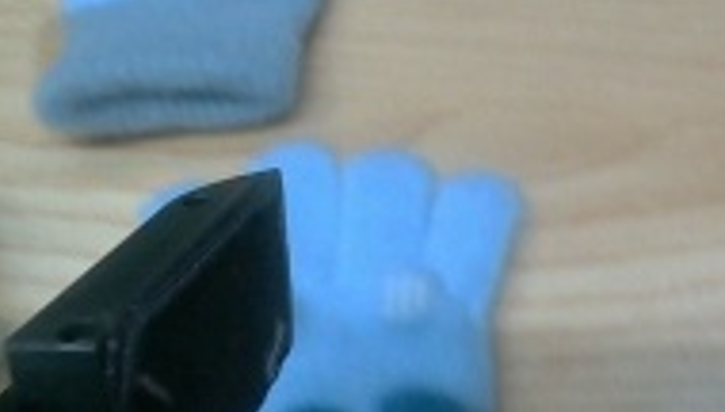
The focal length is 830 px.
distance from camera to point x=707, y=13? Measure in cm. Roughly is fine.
21 centimeters.
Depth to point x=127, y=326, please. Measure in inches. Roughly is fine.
3 inches.
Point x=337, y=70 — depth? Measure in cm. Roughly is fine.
22 centimeters.
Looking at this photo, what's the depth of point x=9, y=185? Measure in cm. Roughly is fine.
21 centimeters.
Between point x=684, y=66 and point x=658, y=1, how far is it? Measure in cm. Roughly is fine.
3 centimeters.
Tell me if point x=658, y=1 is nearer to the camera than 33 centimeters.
Yes.
